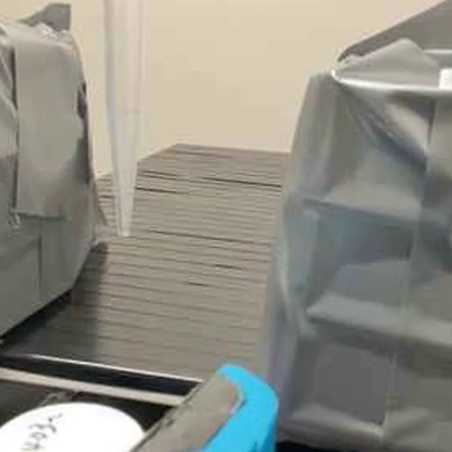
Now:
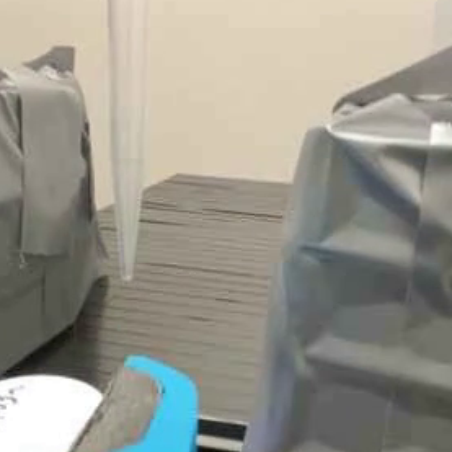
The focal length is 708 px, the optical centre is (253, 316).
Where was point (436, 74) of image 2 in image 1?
[443, 27]
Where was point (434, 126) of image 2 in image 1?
[443, 72]
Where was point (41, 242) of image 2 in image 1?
[37, 202]
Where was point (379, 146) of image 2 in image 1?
[385, 92]
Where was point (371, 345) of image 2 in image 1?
[375, 303]
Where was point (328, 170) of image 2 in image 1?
[333, 119]
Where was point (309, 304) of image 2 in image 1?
[311, 261]
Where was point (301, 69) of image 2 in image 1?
[303, 36]
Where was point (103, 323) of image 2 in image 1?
[102, 289]
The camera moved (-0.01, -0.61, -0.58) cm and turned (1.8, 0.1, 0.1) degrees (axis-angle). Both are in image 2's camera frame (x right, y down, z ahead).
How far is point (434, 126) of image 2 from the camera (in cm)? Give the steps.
Match in image 1: (443, 72)
Lens distortion: small
With the camera's turn undone = (443, 72) rotated by (-1.8, -0.1, -0.1) degrees = (439, 96)
Disparity in y = 96 − 126 = -30 px
Pixels from centre = 96 − 316 = -220 px
Depth = (focal length × move down − pixels from centre × move ahead) ÷ disparity = (708 × (-0.61) − (-220) × (-0.58)) ÷ (-30) = (-431.88 − 127.6) ÷ (-30) = -559.48 ÷ (-30) = 18.6 cm
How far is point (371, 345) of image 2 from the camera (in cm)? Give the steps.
Match in image 1: (375, 303)
Lens distortion: small
With the camera's turn undone = (375, 303) rotated by (-1.8, -0.1, -0.1) degrees = (374, 325)
Disparity in y = 325 − 345 = -20 px
Pixels from centre = 325 − 316 = 9 px
Depth = (focal length × move down − pixels from centre × move ahead) ÷ disparity = (708 × (-0.61) − 9 × (-0.58)) ÷ (-20) = (-431.88 − (-5.22)) ÷ (-20) = -426.66 ÷ (-20) = 21.3 cm
